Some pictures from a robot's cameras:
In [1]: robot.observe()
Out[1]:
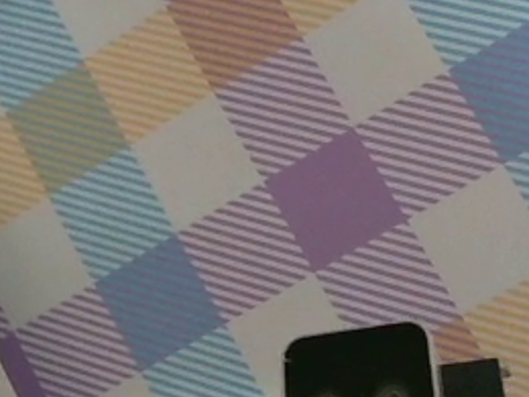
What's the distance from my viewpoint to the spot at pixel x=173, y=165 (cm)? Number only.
69.6
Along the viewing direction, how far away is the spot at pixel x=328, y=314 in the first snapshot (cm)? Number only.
65.6
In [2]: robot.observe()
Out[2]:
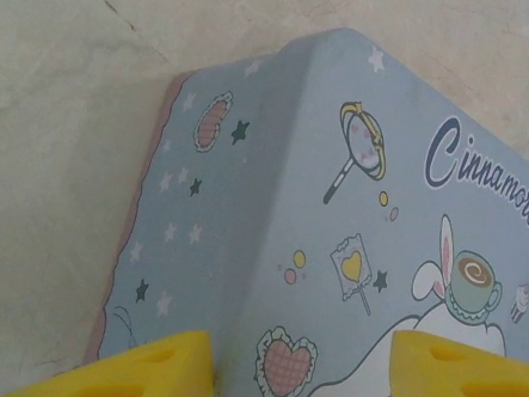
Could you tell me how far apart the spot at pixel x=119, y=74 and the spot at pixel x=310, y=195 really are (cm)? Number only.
8.2
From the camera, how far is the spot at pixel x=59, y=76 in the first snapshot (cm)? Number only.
72.7
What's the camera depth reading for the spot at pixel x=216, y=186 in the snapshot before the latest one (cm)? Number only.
68.6
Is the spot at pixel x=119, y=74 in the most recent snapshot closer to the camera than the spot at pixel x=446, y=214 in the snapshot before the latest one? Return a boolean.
true
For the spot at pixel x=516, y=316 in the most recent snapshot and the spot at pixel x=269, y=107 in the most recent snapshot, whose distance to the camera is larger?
spot at pixel x=516, y=316 in the most recent snapshot
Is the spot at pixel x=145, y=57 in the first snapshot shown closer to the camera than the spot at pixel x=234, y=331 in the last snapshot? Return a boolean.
false
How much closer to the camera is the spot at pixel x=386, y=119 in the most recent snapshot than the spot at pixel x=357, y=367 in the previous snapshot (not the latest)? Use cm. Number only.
8.8
